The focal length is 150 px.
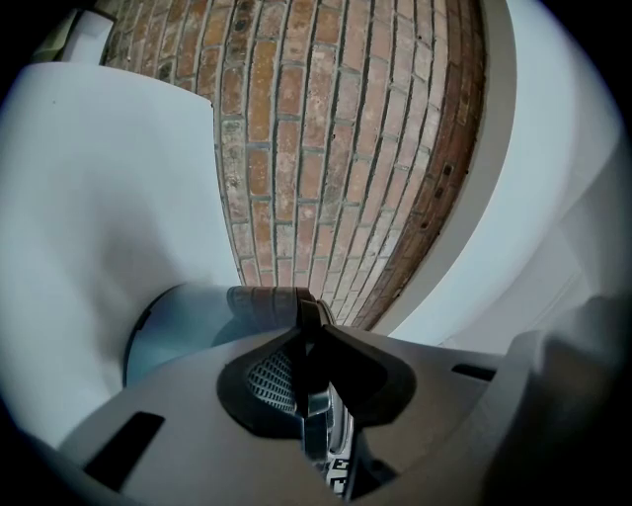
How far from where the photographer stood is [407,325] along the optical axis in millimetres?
606

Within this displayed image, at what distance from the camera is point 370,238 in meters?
0.45

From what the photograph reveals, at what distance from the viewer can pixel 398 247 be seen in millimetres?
484

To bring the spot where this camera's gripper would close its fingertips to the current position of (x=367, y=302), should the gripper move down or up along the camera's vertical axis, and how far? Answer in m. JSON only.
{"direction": "down", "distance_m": 0.190}

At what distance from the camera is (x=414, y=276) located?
0.55m

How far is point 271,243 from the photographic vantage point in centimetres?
41.4

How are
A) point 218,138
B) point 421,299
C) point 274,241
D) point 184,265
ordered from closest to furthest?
point 184,265 < point 218,138 < point 274,241 < point 421,299

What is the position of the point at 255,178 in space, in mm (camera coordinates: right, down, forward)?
(-127, -167, 305)

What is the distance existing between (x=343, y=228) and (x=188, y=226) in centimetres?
36.2

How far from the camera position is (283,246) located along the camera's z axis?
42.6 centimetres

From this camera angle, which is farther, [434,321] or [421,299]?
[434,321]

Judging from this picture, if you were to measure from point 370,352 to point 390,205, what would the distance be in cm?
41.6

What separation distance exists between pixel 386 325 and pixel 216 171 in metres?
0.92

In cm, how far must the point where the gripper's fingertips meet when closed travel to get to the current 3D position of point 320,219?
31.3

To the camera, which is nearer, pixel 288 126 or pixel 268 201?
pixel 288 126

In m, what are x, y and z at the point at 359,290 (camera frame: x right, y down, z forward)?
(0.201, 0.158, 0.603)

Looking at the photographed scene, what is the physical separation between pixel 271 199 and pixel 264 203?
2.0 centimetres

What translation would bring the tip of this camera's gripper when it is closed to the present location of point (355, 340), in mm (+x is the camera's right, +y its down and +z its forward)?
(17, -3, -34)

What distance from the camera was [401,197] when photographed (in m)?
0.37

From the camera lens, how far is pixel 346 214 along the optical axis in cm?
38.9

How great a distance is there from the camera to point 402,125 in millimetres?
257

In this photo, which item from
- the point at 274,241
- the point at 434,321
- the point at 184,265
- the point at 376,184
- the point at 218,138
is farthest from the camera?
the point at 434,321

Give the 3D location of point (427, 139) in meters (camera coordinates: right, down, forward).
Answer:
(0.297, -0.292, 0.276)

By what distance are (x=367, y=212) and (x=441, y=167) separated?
0.27 meters

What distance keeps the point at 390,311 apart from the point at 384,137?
72.3 centimetres

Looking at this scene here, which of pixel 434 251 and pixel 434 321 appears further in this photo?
pixel 434 321

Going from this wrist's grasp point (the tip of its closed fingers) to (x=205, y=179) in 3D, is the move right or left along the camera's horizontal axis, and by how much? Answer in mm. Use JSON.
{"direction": "left", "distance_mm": 219}
